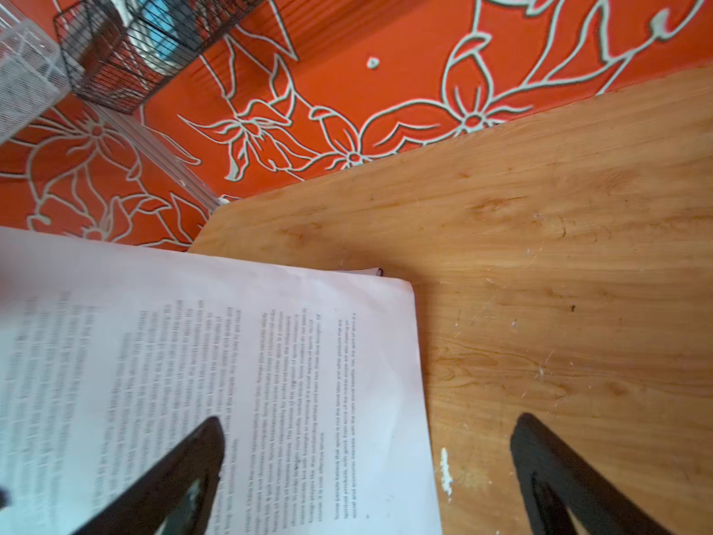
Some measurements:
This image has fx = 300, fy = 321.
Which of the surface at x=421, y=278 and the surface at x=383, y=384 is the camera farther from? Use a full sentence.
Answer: For the surface at x=421, y=278 versus the surface at x=383, y=384, the deeper object is the surface at x=421, y=278.
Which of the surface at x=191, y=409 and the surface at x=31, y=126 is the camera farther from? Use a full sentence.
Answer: For the surface at x=191, y=409 versus the surface at x=31, y=126, the deeper object is the surface at x=31, y=126.
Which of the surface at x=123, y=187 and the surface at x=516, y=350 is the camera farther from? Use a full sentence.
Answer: For the surface at x=123, y=187 versus the surface at x=516, y=350, the deeper object is the surface at x=123, y=187.
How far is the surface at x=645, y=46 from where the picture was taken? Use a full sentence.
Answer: Seen from the camera, the surface at x=645, y=46 lies at a depth of 0.320 m.
